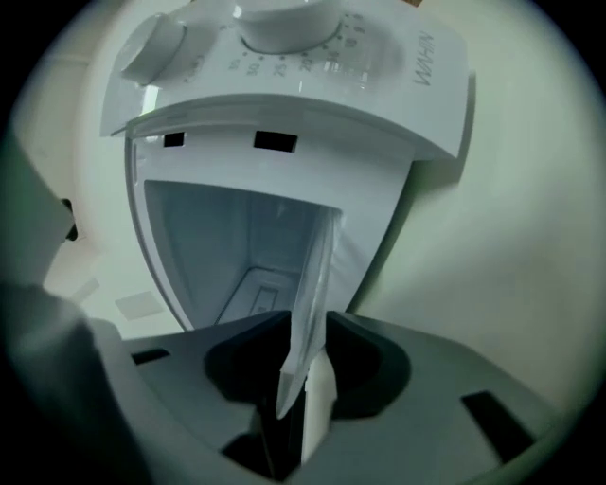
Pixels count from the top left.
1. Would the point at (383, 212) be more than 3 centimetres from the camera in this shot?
yes
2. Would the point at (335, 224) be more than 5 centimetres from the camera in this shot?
yes
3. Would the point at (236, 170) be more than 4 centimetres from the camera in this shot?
yes
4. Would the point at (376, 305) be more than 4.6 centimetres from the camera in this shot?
yes
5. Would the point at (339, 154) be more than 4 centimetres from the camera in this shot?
yes
